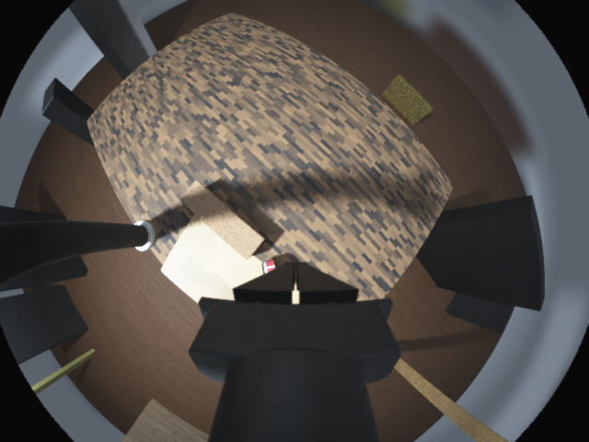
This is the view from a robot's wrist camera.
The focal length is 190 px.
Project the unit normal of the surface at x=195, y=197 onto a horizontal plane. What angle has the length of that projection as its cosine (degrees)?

90

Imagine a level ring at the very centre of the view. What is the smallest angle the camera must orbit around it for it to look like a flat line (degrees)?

82

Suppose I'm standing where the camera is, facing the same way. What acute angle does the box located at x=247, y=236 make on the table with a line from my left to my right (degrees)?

39

